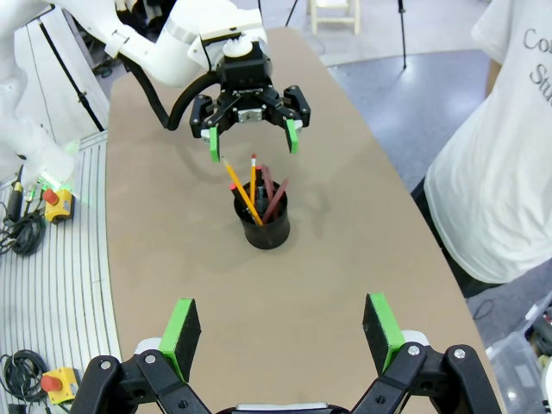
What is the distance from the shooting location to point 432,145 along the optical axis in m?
1.797

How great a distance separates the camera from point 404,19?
8.441ft

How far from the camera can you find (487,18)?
1.230ft

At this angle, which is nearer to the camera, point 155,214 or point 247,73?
point 247,73

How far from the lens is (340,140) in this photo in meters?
0.649

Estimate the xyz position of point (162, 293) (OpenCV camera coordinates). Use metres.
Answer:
(-0.202, 0.141, 0.519)

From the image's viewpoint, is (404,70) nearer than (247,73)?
No

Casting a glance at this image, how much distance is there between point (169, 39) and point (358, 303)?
0.550 metres

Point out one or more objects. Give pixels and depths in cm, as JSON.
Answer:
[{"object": "pens", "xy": [256, 192], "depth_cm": 48.9}]

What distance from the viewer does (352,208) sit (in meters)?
0.570

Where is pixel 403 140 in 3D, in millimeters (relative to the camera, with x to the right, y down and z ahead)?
(800, -465, 1828)

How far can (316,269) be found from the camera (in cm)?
52.1

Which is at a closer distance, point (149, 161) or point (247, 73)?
point (247, 73)

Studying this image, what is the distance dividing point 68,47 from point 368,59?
7.210ft

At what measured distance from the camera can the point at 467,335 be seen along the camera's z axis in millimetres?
437

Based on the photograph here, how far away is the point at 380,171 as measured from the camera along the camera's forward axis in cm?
60.4

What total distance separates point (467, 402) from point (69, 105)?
2074 millimetres

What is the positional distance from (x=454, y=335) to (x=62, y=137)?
6.955 ft
